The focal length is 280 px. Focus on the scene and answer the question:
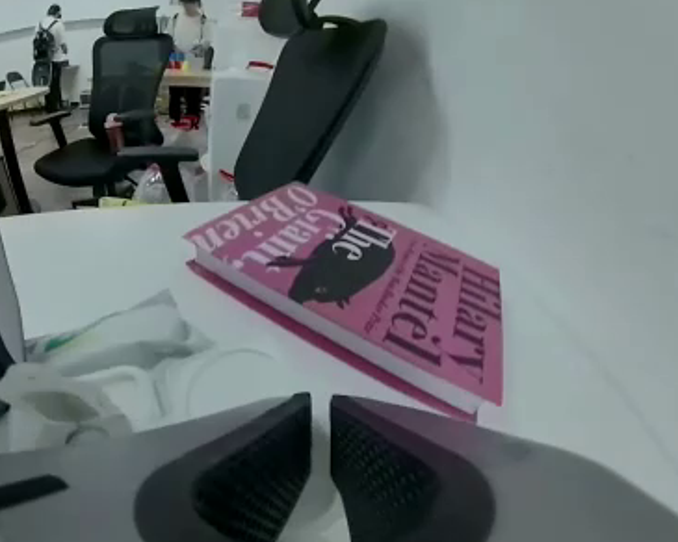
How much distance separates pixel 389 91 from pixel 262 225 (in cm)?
43.3

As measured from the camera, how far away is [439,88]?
382mm

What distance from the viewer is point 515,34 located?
0.255 meters

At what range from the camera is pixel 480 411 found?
0.172m

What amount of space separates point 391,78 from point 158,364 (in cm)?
58.2

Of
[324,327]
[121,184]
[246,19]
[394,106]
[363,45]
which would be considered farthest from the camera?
[121,184]

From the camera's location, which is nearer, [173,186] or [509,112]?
[509,112]

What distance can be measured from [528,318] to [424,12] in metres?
0.506

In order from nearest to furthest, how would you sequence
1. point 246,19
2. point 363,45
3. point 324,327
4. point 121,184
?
point 324,327 < point 363,45 < point 246,19 < point 121,184

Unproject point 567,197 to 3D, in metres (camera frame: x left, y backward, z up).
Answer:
(-0.243, -0.250, 0.076)

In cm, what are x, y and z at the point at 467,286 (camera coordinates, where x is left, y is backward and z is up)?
(-11.0, -23.1, -1.4)

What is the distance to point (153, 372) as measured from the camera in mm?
107

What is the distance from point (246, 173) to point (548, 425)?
793 millimetres

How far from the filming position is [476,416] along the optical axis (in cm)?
16.8

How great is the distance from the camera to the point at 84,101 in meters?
2.141

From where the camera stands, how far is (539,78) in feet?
0.812

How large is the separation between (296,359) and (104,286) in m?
0.158

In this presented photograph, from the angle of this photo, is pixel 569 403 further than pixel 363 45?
No

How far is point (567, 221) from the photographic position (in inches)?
9.97

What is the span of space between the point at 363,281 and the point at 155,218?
223mm

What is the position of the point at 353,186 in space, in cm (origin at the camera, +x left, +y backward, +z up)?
(-3.6, -63.4, 19.6)

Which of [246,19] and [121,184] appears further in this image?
[121,184]

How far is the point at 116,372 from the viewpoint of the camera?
9.9 centimetres
